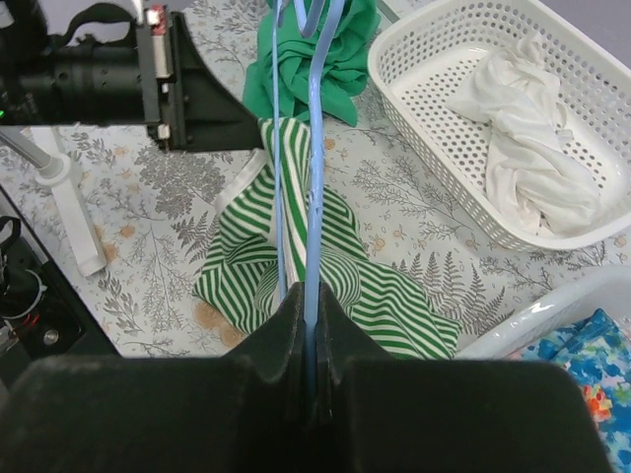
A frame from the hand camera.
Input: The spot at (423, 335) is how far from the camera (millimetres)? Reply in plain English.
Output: The spot at (423, 335) sits 376 millimetres from the camera.
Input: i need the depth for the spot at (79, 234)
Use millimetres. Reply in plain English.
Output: The range from the camera to the spot at (79, 234) is 520 millimetres.
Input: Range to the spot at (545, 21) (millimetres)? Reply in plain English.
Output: From where the picture was taken, the spot at (545, 21) is about 482 millimetres away.
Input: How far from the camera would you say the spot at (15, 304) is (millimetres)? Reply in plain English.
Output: From the viewpoint of this photo, the spot at (15, 304) is 474 millimetres away.
